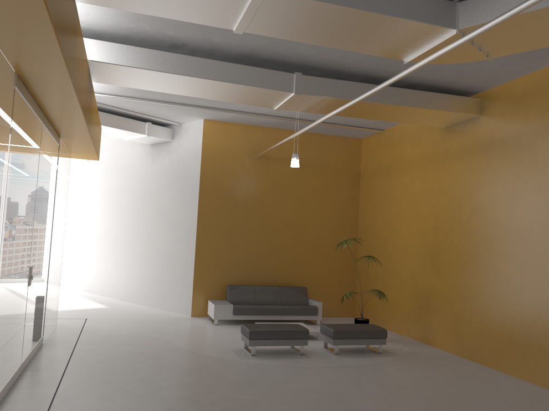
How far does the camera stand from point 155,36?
670cm

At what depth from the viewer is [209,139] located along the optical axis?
1131cm

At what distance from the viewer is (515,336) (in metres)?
7.23

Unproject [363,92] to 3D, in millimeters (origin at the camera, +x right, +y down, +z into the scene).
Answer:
(1378, -1757, 7629)

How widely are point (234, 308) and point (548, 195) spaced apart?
20.3 ft

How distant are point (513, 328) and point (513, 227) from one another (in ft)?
4.92

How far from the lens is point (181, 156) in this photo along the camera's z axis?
11.8m

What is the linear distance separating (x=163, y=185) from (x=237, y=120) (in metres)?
2.58

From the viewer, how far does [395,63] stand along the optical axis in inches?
284

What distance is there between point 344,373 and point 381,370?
2.14ft

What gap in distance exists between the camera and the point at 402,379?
6.74 meters

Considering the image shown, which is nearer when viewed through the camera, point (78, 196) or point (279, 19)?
point (279, 19)

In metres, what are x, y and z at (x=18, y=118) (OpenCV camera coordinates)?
(-2.59, -0.89, 4.98)

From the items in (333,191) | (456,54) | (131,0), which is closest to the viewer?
(131,0)

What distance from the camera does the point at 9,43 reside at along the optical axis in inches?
155

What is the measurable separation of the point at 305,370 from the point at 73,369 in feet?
10.2

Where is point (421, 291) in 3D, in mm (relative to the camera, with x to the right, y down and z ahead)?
(2865, 1680, 9540)

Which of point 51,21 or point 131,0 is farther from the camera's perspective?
point 131,0

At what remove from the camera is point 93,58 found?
648 centimetres

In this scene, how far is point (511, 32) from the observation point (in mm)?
5107

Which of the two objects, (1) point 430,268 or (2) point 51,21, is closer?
(2) point 51,21

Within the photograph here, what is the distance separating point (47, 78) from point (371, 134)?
8500mm

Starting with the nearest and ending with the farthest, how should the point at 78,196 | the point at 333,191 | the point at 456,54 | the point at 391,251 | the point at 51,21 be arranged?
the point at 51,21 < the point at 456,54 < the point at 391,251 < the point at 333,191 < the point at 78,196
